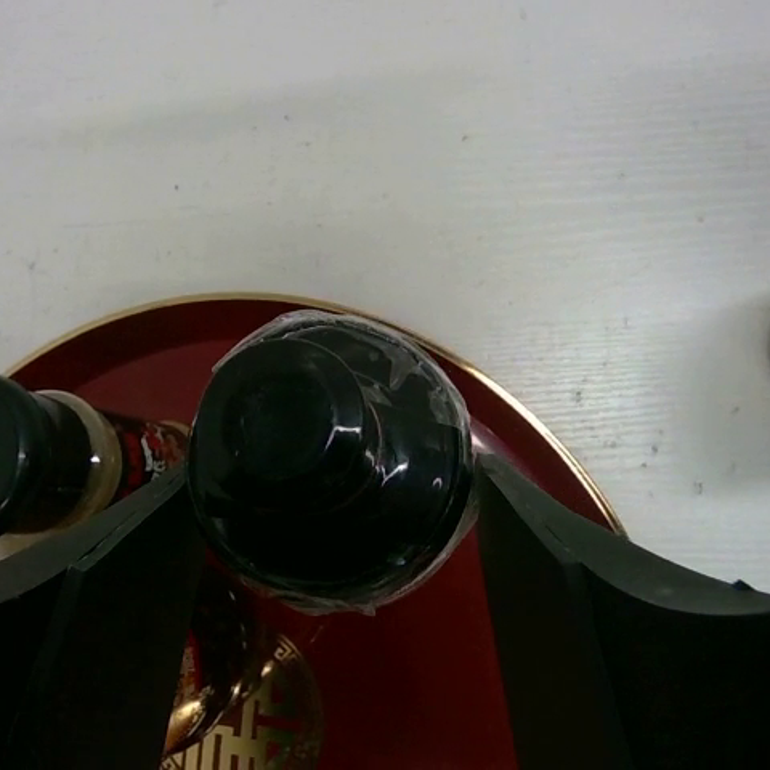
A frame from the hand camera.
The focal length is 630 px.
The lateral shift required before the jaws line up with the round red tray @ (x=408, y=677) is 2 centimetres right.
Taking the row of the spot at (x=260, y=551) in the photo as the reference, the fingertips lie above it.
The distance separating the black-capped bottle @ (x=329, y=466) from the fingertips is 4 centimetres.
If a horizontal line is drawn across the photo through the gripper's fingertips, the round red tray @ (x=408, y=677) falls below it.
